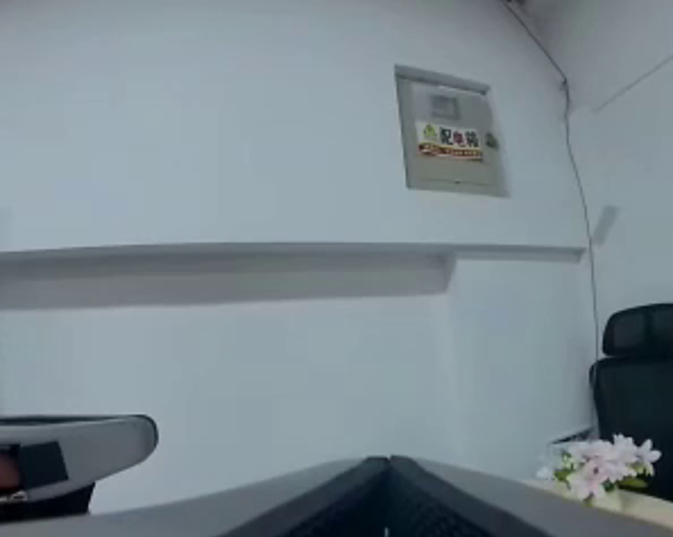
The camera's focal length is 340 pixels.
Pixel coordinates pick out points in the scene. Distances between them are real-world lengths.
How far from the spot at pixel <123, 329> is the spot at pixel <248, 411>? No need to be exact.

19 inches

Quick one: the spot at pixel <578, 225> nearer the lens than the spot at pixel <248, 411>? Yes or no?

No

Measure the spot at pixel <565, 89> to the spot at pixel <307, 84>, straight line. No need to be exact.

53 inches

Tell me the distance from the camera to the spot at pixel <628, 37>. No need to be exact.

41 inches

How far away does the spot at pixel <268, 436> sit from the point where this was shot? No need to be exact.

40 inches

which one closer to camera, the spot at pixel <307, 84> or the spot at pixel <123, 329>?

The spot at pixel <123, 329>

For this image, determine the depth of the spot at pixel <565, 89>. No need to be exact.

57 inches

